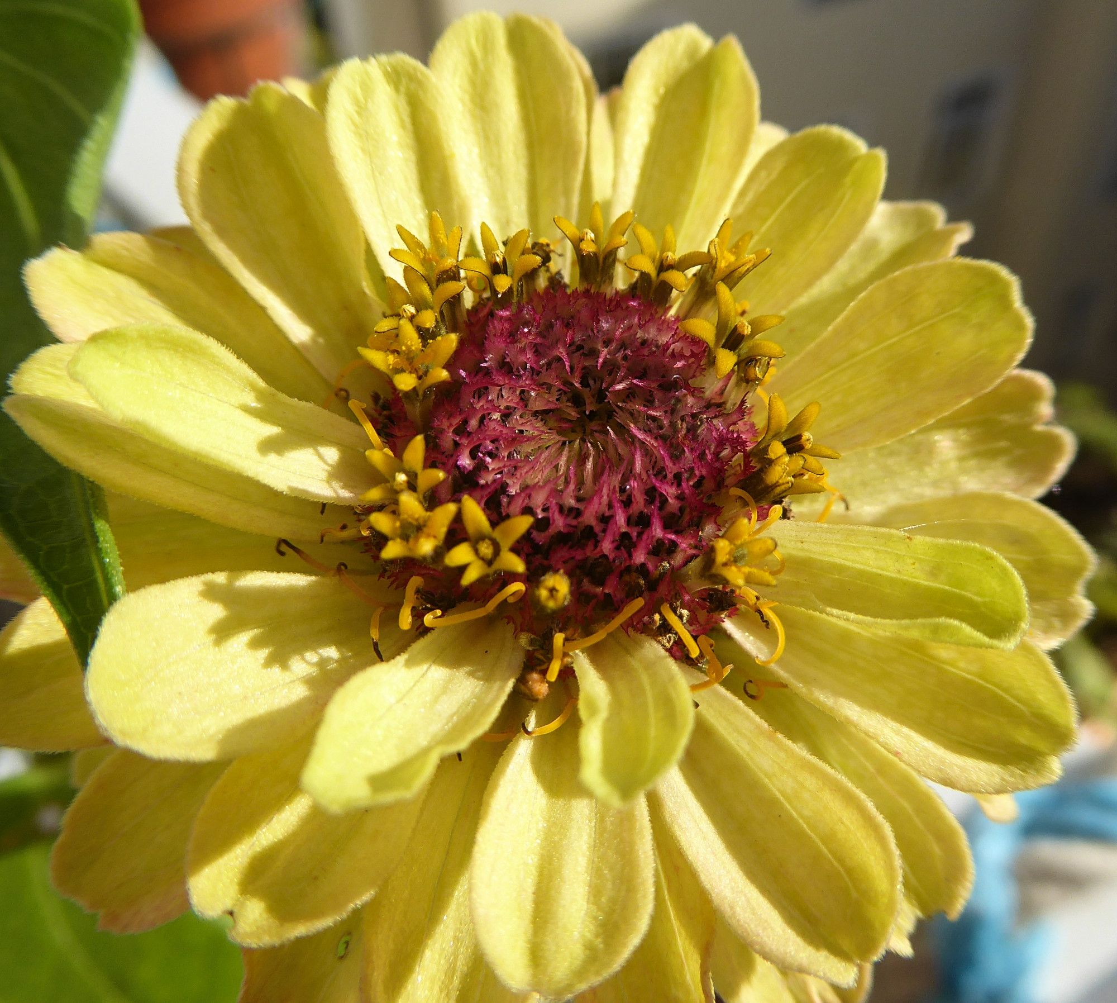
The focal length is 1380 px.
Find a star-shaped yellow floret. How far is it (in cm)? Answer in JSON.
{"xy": [487, 544], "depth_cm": 9.1}
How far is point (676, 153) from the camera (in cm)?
10.3
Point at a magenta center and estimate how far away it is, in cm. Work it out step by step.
Position in the image: (588, 441)
Edge pixels: (471, 310), (692, 555)
Size in pixels = √((692 − 471)² + (555 − 310)²) = 330 px
True size ≈ 2.3 cm
Distance from the camera = focal length × true size / size in pixels = 1380 × 2.3 / 330 = 9.6 cm
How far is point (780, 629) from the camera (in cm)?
9.2
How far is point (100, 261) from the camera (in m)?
0.089
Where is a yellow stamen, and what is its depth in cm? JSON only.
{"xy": [478, 612], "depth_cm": 9.1}
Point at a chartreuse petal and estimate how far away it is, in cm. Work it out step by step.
Position in the image: (929, 699)
Edge pixels: (725, 626), (1067, 746)
Size in pixels = √((1067 − 725)² + (746 − 626)²) = 362 px
True size ≈ 2.4 cm
Distance from the camera = focal length × true size / size in pixels = 1380 × 2.4 / 362 = 9.1 cm
